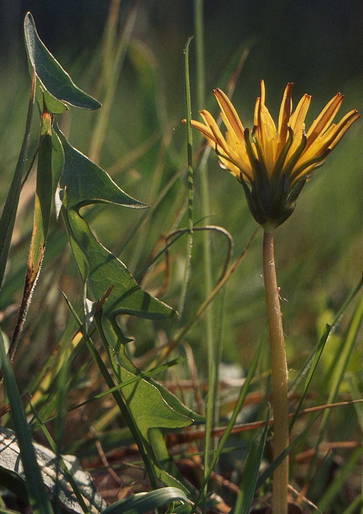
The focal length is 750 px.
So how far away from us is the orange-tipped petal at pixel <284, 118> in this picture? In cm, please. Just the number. 12
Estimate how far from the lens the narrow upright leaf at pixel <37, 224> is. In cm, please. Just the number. 12
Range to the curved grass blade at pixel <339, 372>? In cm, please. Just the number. 16
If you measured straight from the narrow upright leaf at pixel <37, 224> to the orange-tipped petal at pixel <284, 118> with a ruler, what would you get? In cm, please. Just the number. 4
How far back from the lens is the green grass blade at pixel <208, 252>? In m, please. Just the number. 0.16
